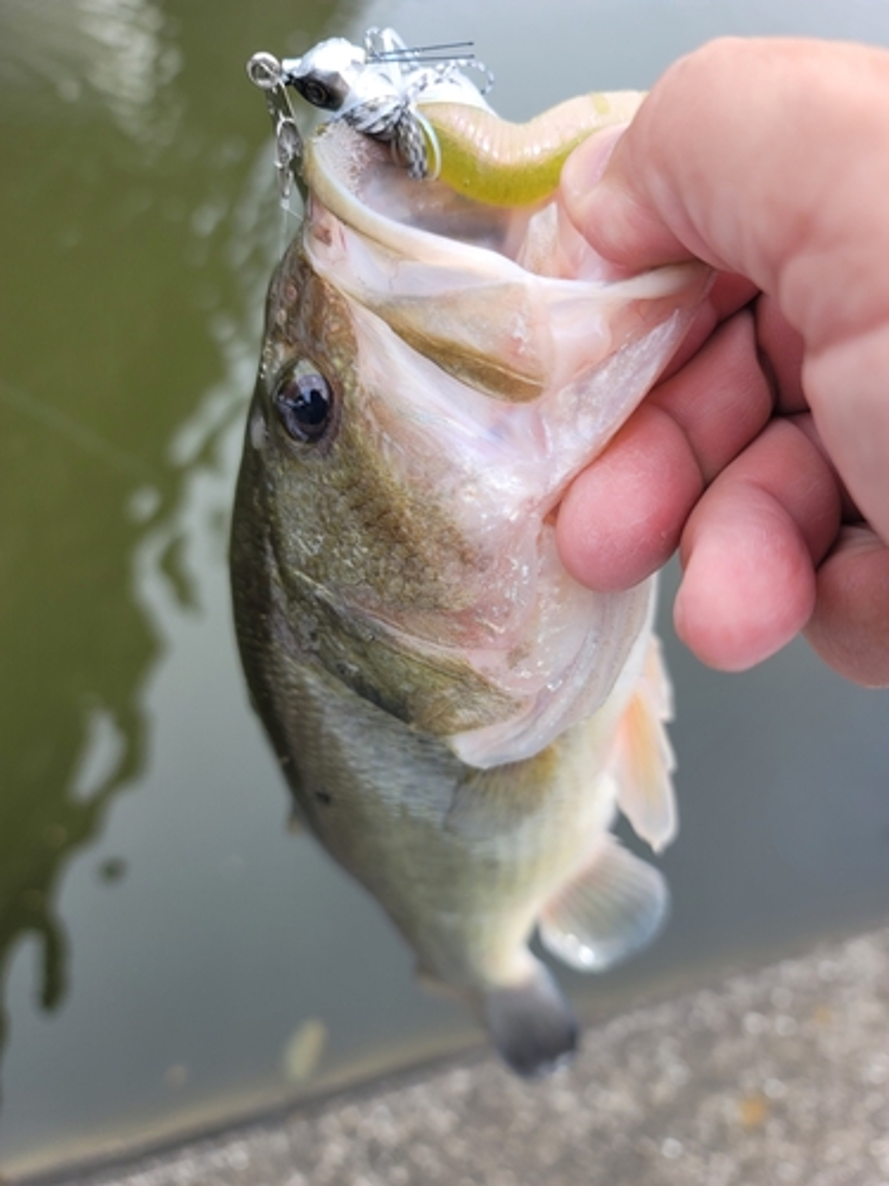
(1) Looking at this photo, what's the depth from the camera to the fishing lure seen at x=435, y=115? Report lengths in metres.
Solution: 0.246
